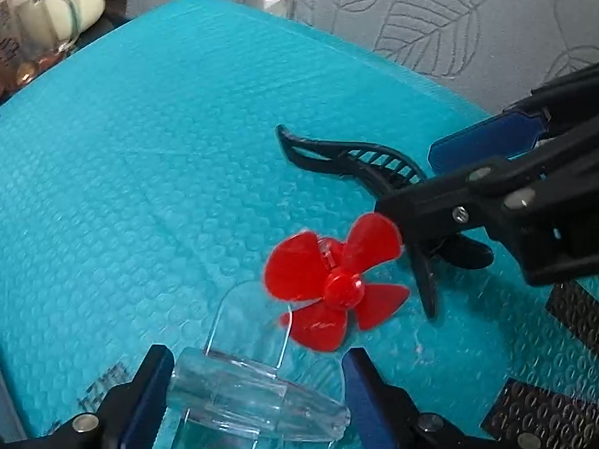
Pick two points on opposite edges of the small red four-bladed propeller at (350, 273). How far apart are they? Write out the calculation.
True size ≈ 4.0 cm
Edges: (295, 302), (401, 247)
Size in the image = sqrt((401 - 295)^2 + (302 - 247)^2) = 119 px
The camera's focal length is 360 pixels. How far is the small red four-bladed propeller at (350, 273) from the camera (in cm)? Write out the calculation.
Distance from the camera = focal length * true size / size in the image = 360 * 4.0 / 119 = 12.1 cm
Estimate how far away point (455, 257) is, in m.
0.13
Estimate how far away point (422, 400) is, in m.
0.12
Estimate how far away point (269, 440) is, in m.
0.12
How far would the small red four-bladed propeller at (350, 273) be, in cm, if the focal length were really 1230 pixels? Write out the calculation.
Distance from the camera = focal length * true size / size in the image = 1230 * 4.0 / 119 = 41.3 cm
